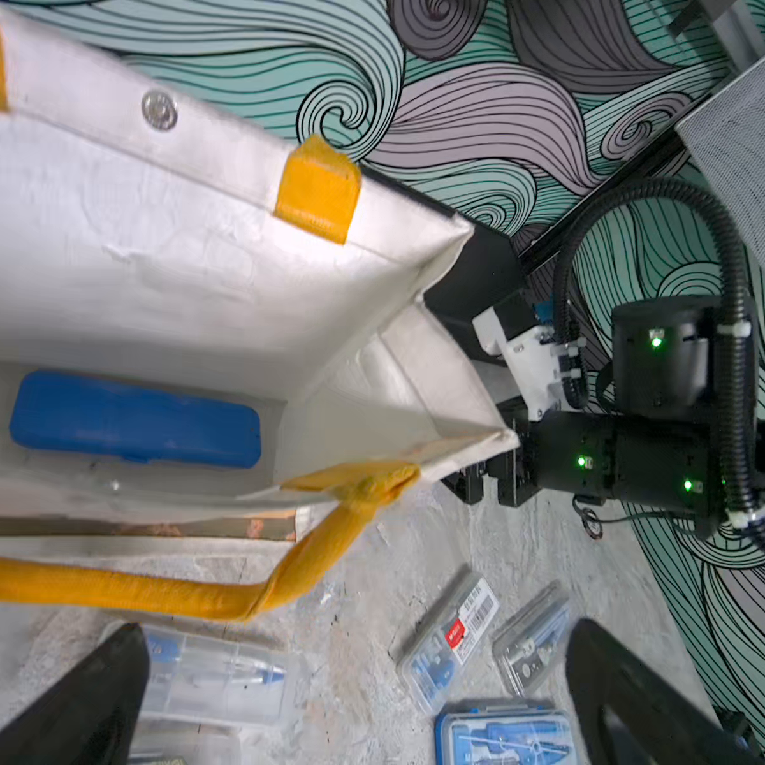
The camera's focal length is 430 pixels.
[request] need to line the fingers up with the blue case at (74, 412), which way, left or right?
[reply] left
[request] Alignment to the bag at (11, 211), two components please: lateral and vertical. [cm] Spell it out.
[reply] fourteen centimetres to the left, then seven centimetres up
[request] Checking: how far is the bag at (11, 211) from my camera right now, in cm? Spell it out.
[reply] seventeen centimetres
[request] How much more forward travel do the fingers need to be level with the blue case at (74, 412), in cm? Spell it out.
[reply] eighteen centimetres
